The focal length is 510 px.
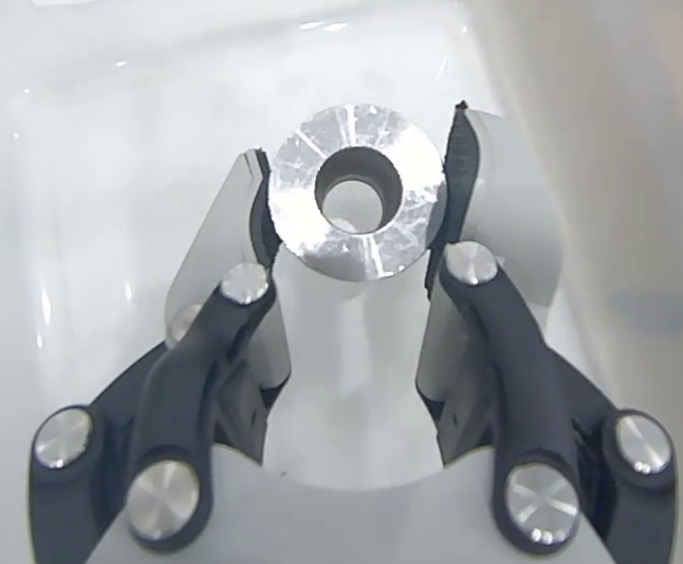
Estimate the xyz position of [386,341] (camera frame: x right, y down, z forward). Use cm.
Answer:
(1.4, 1.9, 17.5)

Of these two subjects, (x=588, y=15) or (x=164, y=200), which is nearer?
(x=588, y=15)

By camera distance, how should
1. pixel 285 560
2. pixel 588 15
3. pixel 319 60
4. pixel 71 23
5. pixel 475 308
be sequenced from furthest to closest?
pixel 319 60, pixel 71 23, pixel 588 15, pixel 475 308, pixel 285 560

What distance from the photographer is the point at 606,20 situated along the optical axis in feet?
0.350

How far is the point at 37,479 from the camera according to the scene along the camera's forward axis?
7.5cm

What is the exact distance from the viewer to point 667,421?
0.141 meters

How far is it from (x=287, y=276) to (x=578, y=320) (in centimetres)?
9.8

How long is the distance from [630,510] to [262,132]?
0.485 ft

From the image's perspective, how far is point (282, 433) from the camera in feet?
0.574

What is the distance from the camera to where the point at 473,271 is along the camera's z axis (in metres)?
0.089

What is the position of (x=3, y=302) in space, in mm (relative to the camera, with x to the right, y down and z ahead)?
(-108, 6, 171)

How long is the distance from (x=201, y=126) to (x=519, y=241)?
0.123 metres

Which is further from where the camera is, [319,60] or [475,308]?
[319,60]

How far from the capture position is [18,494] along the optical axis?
0.565 ft

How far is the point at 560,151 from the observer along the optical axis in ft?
0.494

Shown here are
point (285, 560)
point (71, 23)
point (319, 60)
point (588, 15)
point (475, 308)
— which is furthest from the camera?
point (319, 60)

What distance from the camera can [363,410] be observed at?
175mm

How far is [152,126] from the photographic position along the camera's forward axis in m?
0.174

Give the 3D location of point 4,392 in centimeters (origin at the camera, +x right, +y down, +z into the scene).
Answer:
(-10.4, 3.3, 17.2)

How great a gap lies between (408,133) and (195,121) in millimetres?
96

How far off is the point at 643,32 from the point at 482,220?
5.7cm

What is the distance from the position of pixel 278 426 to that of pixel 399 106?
11.3cm

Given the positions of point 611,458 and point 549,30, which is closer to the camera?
point 611,458
